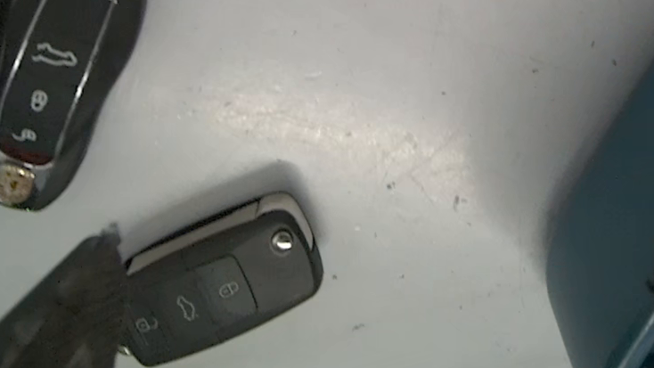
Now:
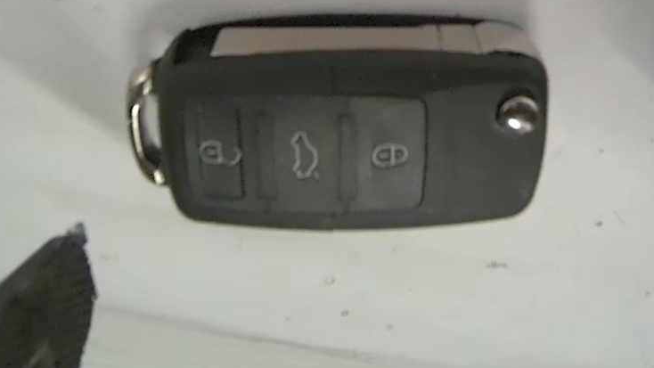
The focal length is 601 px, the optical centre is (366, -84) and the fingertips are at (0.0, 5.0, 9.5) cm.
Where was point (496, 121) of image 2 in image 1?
[274, 249]
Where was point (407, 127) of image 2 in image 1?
[230, 272]
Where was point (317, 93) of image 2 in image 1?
[179, 273]
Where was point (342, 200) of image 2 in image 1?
[216, 323]
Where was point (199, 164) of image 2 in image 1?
[139, 334]
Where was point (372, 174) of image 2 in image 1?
[224, 303]
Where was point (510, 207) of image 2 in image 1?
[306, 290]
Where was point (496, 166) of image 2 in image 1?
[286, 270]
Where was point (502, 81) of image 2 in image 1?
[268, 228]
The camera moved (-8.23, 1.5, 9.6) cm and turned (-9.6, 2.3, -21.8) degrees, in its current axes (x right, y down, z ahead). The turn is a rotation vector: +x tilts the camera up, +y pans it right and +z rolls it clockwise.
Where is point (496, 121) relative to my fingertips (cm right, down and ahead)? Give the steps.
Match in image 1: (274, 249)
Lens distortion: small
Without the rotation = (274, 249) rotated by (9.6, -2.3, 21.8) degrees = (164, 75)
Parallax in x = 164 - 496 = -332 px
Pixels from centre = 164 - 366 = -202 px
Depth = (focal length * move right - pixels from centre * move ahead) / parallax = (601 * (-8.23) - (-202) * 9.6) / (-332) = (-4946.23 - (-1939.2)) / (-332) = -3007.03 / (-332) = 9.1 cm
Right of the camera: about 2.0 cm
Down from the camera: about 2.9 cm
Offset = (right, down, depth) - fingertips = (2.0, 2.9, 9.1) - (0.0, 5.0, 9.5) = (2.0, -2.1, -0.4) cm
Between the fingers? no
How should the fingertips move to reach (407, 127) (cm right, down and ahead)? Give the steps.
Match in image 1: (230, 272)
Lens distortion: small
Without the rotation = (230, 272) rotated by (9.6, -2.3, 21.8) degrees = (118, 80)
Parallax in x = 118 - 407 = -289 px
Pixels from centre = 118 - 366 = -248 px
Depth = (focal length * move right - pixels from centre * move ahead) / parallax = (601 * (-8.23) - (-248) * 9.6) / (-289) = (-4946.23 - (-2380.8)) / (-289) = -2565.43 / (-289) = 8.9 cm
Right of the camera: about 0.6 cm
Down from the camera: about 2.9 cm
Offset = (right, down, depth) - fingertips = (0.6, 2.9, 8.9) - (0.0, 5.0, 9.5) = (0.6, -2.1, -0.6) cm
Between the fingers? no
